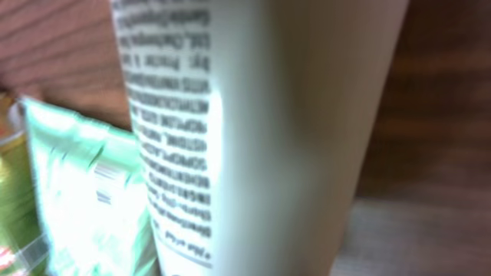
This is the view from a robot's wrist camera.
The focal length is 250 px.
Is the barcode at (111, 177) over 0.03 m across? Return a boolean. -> false
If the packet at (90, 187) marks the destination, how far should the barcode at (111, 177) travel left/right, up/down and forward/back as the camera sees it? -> left by 0.012 m; down by 0.005 m; forward by 0.004 m
